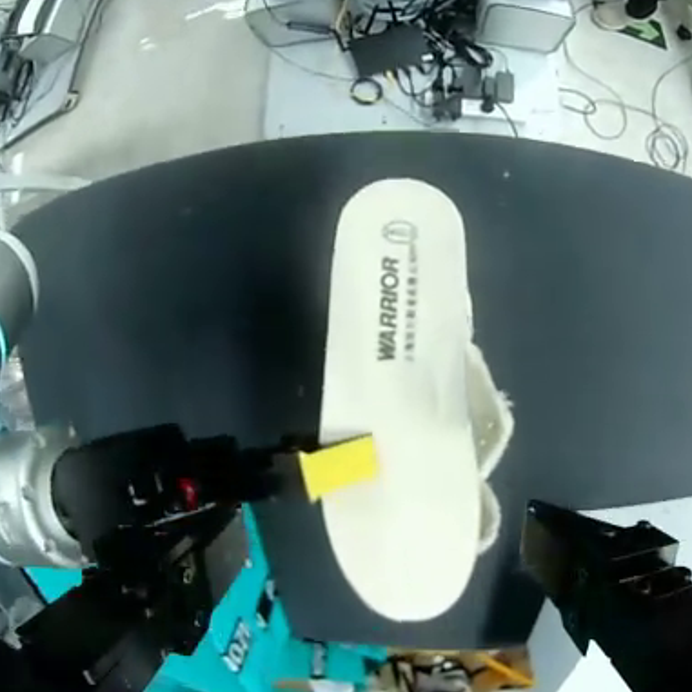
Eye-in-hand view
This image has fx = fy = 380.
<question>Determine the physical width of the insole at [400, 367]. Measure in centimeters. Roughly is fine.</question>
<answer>Roughly 7 centimeters</answer>
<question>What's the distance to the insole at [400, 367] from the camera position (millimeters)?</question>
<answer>Roughly 188 millimeters</answer>
